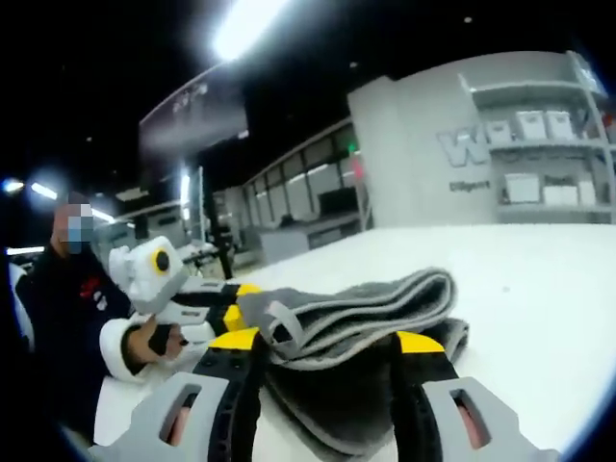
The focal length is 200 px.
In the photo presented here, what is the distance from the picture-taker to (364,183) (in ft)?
8.75

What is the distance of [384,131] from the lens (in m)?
2.29

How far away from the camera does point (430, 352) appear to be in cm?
7.3

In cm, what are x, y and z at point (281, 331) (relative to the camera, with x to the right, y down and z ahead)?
(-2.7, 6.3, 12.6)

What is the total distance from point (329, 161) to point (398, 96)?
204.7 cm

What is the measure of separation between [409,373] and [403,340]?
0.03m

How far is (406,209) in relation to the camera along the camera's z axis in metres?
2.39

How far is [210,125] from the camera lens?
1.649 ft

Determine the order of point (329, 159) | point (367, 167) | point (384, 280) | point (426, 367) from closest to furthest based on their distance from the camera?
point (426, 367)
point (384, 280)
point (367, 167)
point (329, 159)

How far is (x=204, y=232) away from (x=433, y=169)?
2511 millimetres

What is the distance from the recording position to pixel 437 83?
169.9cm

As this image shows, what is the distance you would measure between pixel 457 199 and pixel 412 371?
257.6cm

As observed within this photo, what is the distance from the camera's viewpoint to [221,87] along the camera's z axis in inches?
18.38

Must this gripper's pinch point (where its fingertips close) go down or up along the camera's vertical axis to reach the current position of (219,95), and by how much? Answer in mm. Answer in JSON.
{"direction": "up", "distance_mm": 516}

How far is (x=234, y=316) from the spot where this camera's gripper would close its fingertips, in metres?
0.10

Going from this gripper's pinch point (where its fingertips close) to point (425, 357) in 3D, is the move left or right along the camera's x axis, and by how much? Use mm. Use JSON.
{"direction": "right", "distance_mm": 35}

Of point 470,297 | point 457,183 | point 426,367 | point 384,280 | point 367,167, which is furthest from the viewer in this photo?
point 367,167

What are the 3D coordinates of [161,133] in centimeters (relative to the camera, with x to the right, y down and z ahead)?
(-61.6, -40.6, 52.0)

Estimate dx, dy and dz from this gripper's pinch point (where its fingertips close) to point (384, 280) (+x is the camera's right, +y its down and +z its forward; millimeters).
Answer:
(121, 32, 281)

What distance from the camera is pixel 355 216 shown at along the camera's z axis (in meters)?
2.83

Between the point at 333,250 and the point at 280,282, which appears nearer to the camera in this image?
the point at 280,282

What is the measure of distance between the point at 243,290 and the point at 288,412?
5.34 inches

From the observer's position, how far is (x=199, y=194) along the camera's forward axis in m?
0.52

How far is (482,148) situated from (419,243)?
208.6 cm

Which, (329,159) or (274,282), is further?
(329,159)

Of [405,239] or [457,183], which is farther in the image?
[457,183]

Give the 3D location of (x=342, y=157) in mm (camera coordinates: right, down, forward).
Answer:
(396, -1569, 3697)
